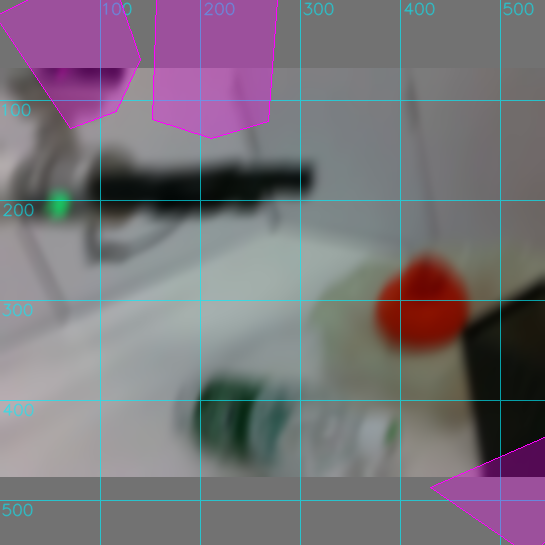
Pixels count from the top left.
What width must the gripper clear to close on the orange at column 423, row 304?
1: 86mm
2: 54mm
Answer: 1
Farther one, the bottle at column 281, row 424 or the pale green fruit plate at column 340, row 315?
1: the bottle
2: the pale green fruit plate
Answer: 2
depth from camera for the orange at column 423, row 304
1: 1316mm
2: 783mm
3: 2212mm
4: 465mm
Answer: 4
